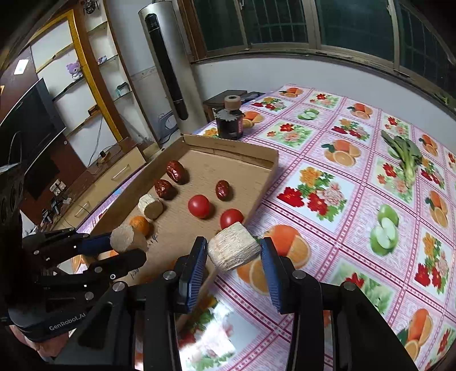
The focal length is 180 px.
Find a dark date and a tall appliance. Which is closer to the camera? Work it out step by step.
Dark date: at (222, 188), depth ~ 24.7 cm
Tall appliance: at (179, 76), depth ~ 146.3 cm
Comparison: 24.7 < 146.3
Answer: dark date
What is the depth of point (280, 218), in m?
0.224
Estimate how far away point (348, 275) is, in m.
0.154
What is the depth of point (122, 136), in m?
1.627
